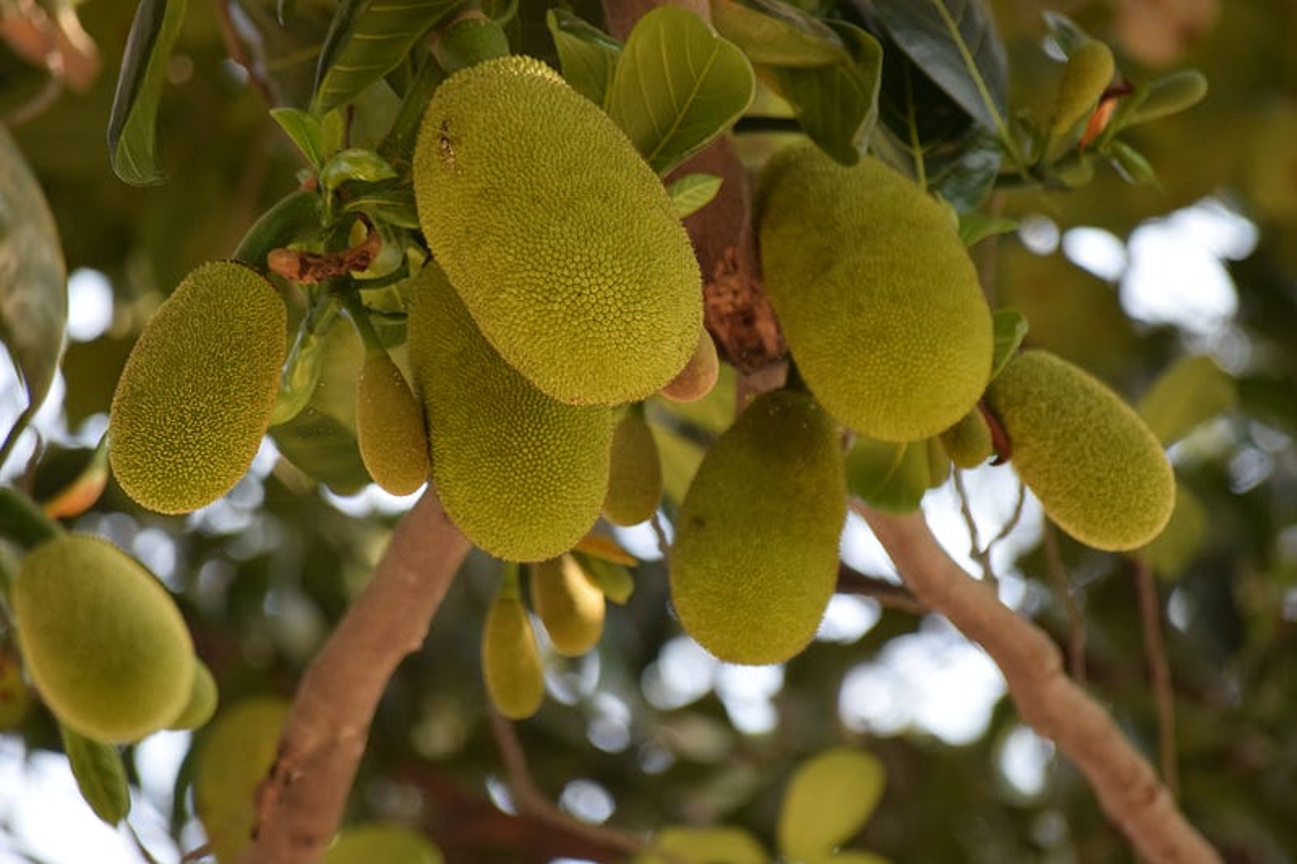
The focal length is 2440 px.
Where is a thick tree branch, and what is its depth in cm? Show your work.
Position in the image: (354, 689)
Opposite edges: (266, 861), (438, 501)
Size in pixels = sqrt((438 - 266)^2 + (861 - 501)^2) = 399 px
Real size: about 38.6 cm
Distance from the camera = focal length * real size / size in pixels = 2440 * 38.6 / 399 = 236.1 cm
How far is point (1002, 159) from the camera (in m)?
2.261
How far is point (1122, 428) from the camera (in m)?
1.998
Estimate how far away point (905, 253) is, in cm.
192.1
